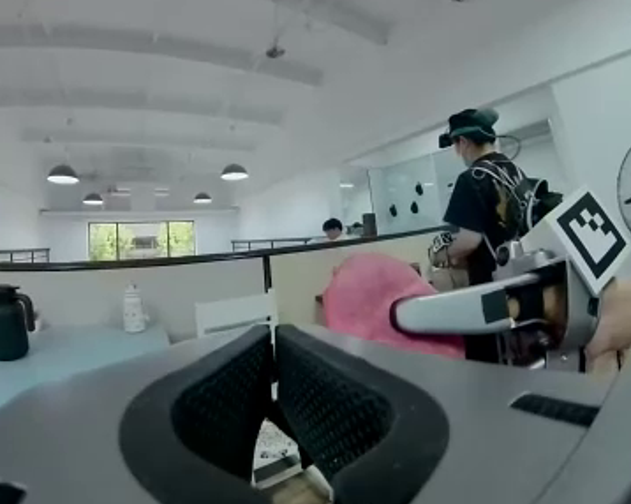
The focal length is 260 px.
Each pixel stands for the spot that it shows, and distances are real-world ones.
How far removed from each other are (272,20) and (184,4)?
3.541ft

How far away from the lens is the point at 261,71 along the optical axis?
329.5cm

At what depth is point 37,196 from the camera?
3894 mm

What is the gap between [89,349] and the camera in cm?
67.7

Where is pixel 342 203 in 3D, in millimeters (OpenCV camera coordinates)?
(508, -867, 4818)

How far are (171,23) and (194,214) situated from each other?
13.108 ft

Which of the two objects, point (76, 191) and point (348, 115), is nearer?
point (348, 115)

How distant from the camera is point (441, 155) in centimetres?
442.7

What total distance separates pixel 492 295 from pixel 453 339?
0.043m

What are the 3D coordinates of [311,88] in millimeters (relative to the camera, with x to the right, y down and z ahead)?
(1, -2844, 4137)

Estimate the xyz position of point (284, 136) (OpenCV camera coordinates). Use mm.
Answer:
(-599, -2392, 5158)

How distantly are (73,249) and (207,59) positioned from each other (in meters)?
5.024

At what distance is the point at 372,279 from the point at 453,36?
3.487 metres

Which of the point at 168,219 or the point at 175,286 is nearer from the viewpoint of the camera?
the point at 175,286

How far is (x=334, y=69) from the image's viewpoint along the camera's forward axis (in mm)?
3695

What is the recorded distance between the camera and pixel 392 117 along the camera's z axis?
10.513ft

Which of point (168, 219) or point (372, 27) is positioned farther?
point (168, 219)

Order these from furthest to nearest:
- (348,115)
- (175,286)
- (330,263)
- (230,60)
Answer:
(348,115)
(230,60)
(330,263)
(175,286)

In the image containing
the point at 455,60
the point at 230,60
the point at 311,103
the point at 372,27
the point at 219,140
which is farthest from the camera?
the point at 219,140

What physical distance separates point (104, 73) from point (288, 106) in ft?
11.100

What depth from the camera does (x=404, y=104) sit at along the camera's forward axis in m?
3.020

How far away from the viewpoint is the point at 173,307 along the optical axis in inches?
42.21

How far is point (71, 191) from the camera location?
435.3 cm
